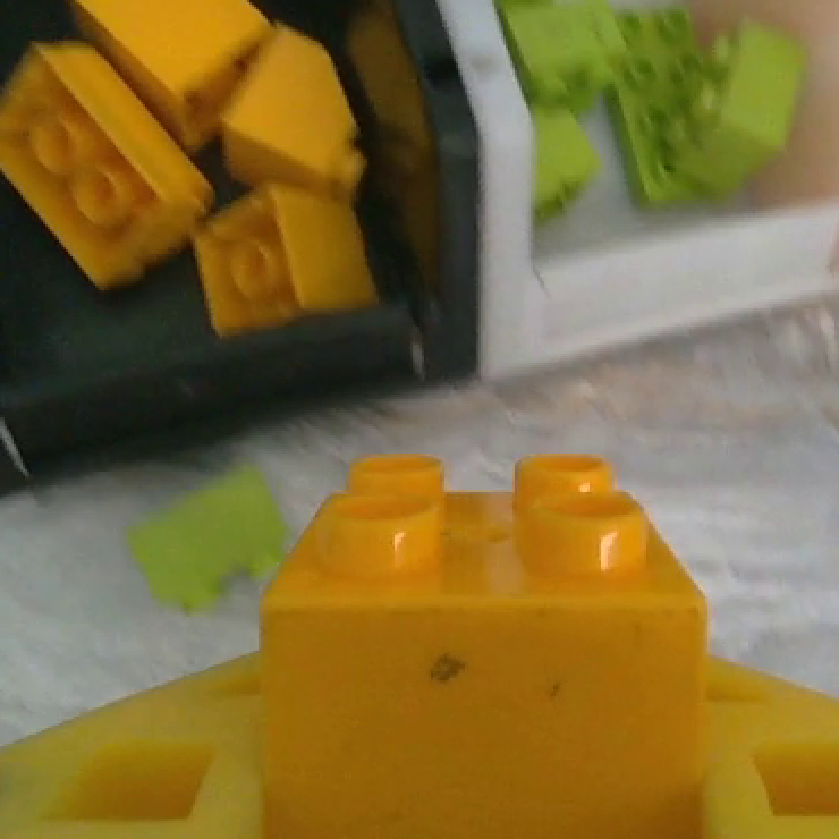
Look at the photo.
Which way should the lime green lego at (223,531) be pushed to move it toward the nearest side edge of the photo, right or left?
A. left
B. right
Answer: A
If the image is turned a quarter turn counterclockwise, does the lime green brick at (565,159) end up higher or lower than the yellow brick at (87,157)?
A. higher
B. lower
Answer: A
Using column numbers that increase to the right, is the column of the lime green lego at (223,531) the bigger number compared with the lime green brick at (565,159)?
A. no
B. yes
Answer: A
